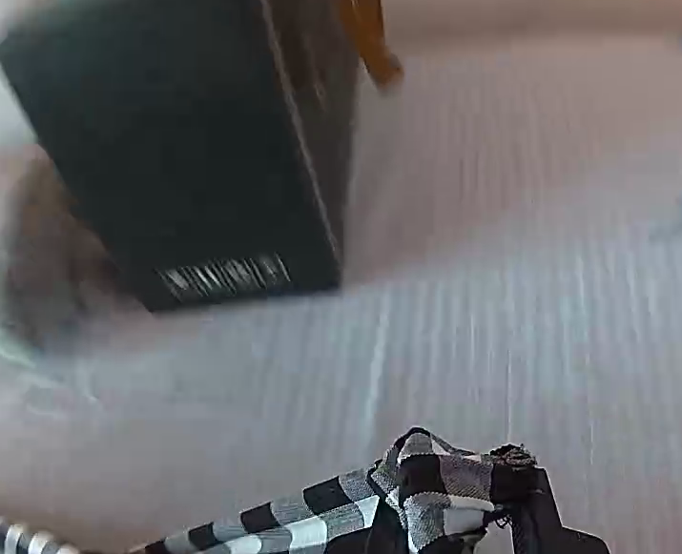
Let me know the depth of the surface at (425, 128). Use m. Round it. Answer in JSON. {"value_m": 0.40}
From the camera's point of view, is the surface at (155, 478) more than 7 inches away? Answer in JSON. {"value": true}
